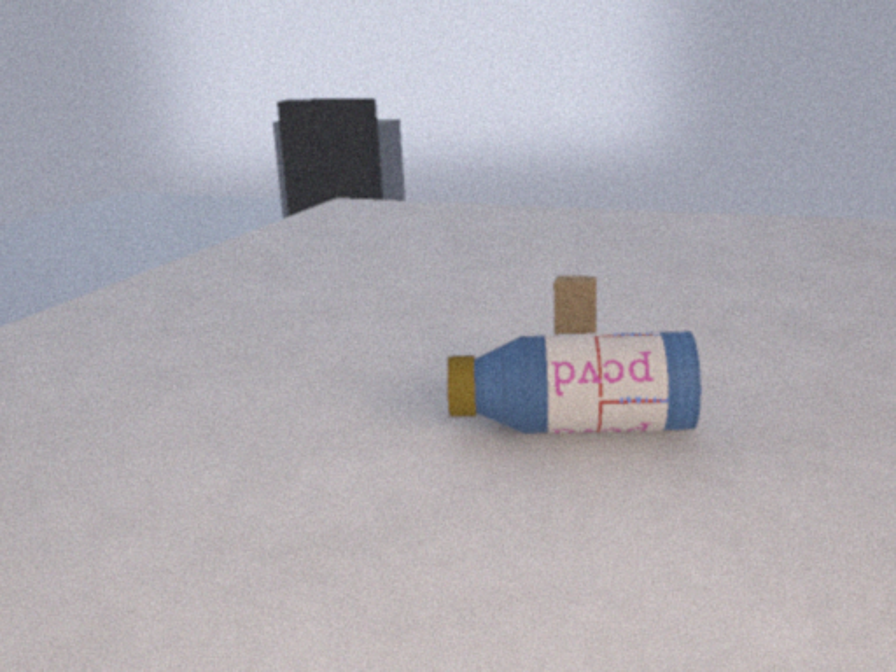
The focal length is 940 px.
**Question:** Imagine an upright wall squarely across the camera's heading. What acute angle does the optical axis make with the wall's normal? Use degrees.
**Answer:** 19

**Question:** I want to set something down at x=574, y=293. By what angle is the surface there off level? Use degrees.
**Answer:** 89

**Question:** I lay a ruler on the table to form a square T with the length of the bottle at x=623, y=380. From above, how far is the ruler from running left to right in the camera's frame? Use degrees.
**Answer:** 86

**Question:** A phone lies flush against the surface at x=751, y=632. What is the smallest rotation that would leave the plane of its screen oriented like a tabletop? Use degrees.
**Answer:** 0

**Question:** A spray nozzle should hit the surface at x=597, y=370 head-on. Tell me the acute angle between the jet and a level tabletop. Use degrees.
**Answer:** 37

